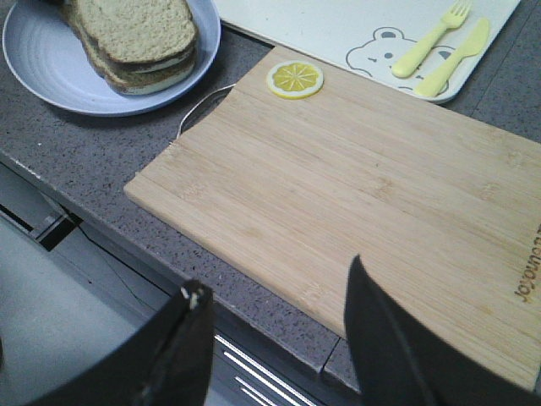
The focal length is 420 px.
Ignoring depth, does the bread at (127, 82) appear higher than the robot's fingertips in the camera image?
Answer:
Yep.
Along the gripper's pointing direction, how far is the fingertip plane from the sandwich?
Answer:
The sandwich is 34.4 centimeters ahead.
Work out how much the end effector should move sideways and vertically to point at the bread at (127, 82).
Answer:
Move 14.9 centimeters to the left and 2.7 centimeters up to align with the bread at (127, 82).
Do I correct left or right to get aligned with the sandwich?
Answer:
The sandwich? left.
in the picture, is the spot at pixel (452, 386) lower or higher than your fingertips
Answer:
In the picture, the spot at pixel (452, 386) appears lower than the fingertips.
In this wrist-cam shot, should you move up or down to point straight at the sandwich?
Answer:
Direction: up.
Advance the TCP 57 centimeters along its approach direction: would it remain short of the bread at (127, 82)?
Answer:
nope
